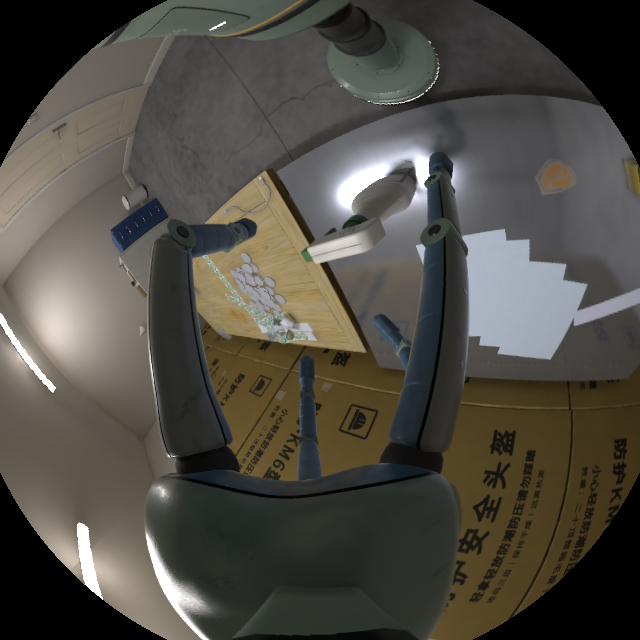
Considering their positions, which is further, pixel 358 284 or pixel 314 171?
pixel 358 284

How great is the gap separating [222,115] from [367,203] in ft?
5.528

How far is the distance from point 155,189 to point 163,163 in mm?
599

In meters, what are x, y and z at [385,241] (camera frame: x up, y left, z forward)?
(0.185, -0.154, 0.464)

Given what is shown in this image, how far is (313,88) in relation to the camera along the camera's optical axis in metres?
0.664

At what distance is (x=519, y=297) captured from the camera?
0.353m

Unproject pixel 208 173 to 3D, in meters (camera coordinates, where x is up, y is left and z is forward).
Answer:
(1.316, 1.001, 1.419)

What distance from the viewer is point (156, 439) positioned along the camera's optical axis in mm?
2053

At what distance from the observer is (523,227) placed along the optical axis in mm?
254

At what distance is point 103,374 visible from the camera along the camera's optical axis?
5.997 feet

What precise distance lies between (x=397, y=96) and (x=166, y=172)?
2487 millimetres

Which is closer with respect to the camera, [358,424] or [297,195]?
[297,195]

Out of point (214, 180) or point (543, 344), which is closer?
point (543, 344)

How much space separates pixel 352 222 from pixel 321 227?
316 mm

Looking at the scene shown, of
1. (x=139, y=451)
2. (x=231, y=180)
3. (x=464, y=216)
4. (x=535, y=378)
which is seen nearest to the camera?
(x=464, y=216)

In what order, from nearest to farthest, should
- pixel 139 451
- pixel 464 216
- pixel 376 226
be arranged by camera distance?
1. pixel 376 226
2. pixel 464 216
3. pixel 139 451

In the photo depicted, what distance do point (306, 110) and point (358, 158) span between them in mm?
983

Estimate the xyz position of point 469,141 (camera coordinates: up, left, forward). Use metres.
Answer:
(0.308, -0.258, 0.209)

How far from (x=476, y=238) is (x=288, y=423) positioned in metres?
1.007

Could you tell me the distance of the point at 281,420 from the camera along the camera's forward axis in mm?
960

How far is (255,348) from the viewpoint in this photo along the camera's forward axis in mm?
1542

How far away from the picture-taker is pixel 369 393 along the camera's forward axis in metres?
0.862

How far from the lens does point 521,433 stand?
0.410m
